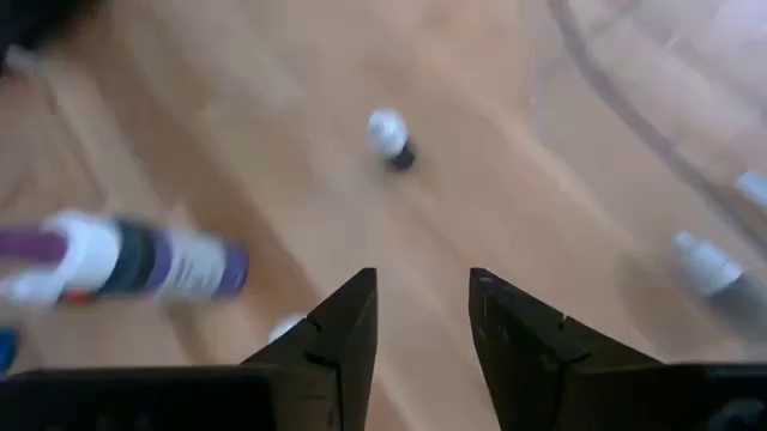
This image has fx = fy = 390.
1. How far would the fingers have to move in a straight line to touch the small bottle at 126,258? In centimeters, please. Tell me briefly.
Distance is 12.1 cm.
